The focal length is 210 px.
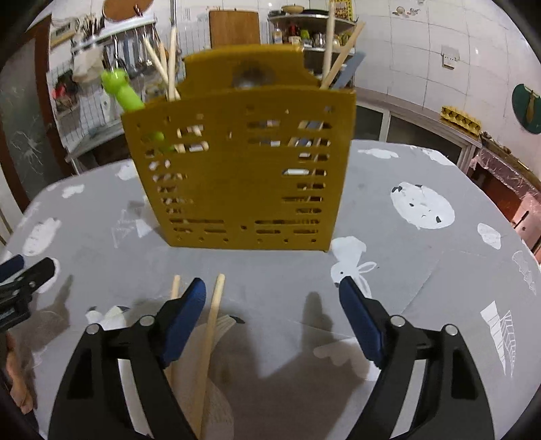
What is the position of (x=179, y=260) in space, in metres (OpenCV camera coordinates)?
(-0.081, 0.033, 0.170)

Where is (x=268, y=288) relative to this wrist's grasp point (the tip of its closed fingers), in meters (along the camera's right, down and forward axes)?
(-0.003, 0.013, 0.021)

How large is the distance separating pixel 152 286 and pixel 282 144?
0.149 metres

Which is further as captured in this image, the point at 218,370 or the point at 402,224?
the point at 402,224

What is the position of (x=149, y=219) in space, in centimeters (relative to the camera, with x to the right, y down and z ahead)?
(-13.9, -0.4, 20.9)

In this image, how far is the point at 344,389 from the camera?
0.091 metres

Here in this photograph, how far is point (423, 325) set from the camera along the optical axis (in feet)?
0.372

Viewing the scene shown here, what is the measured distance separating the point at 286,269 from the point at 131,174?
299 mm

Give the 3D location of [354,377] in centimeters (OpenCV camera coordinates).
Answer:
(5.2, 9.8, 9.6)

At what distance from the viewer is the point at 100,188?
0.876 feet

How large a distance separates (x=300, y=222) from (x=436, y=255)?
0.484 ft

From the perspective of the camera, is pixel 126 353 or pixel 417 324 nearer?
pixel 126 353

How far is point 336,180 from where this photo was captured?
0.436 feet

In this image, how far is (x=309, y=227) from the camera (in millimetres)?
161

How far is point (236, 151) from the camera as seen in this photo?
121 mm

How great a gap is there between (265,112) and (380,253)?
14.9 cm

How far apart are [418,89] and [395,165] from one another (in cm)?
147.9

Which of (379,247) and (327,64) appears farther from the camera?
(379,247)

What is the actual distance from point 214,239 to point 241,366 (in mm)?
104

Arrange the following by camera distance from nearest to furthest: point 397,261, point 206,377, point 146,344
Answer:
point 146,344 → point 206,377 → point 397,261

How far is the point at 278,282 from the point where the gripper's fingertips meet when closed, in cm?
2.7

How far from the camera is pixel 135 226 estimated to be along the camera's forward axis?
20.0 centimetres

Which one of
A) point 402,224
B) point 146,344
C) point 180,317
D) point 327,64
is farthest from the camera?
point 402,224

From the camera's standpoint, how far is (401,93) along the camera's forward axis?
1.165 meters

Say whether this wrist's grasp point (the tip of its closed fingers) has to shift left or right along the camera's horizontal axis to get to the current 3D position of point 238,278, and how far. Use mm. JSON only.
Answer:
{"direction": "left", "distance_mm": 27}

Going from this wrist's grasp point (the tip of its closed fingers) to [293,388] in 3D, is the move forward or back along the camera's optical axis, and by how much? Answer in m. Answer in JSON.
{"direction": "back", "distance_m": 0.034}

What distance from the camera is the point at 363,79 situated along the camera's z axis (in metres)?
1.351
